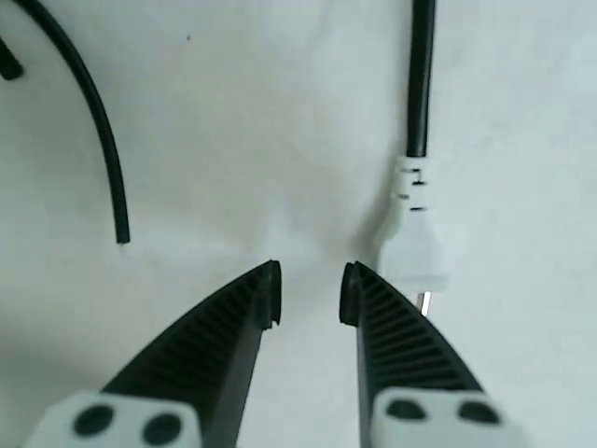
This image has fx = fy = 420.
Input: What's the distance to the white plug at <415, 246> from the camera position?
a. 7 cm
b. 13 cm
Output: b
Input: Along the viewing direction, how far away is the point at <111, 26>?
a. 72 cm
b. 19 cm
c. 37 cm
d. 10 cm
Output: d
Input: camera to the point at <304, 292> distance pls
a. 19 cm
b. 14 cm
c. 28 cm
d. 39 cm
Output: b
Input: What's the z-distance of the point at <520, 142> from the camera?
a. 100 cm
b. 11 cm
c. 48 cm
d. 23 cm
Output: b
